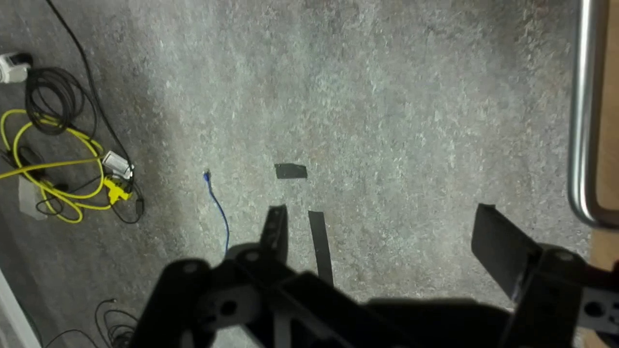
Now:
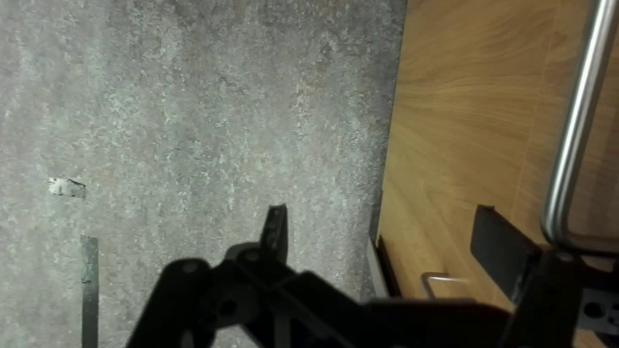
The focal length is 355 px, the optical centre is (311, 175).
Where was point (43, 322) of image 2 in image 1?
hidden
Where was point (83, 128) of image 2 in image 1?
[297, 114]
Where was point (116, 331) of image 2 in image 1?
[350, 291]
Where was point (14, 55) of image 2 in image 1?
[230, 62]
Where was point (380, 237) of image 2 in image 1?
out of view
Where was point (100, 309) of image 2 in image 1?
[333, 273]
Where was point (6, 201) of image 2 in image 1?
[245, 190]
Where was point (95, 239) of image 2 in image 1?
[321, 213]
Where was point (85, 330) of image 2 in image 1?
hidden
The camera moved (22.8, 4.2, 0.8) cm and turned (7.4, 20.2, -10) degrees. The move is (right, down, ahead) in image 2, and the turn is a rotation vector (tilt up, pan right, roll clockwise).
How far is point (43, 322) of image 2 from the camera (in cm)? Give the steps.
In image 1: hidden, so can't triangulate
Depth by eye: about 105.7 cm
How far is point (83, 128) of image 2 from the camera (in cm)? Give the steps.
In image 1: (297, 114)
Lens distortion: small
With the camera's turn undone = (297, 114) rotated by (-7.4, -20.2, 10) degrees = (174, 145)
Parallax in x = 174 - 83 = 91 px
Pixels from centre = 174 - 311 = -137 px
Depth = (focal length * move right - pixels from centre * move ahead) / parallax = (355 * 22.8 - (-137) * 0.8) / 91 = (8094 - (-109.6)) / 91 = 8203.6 / 91 = 90.1 cm
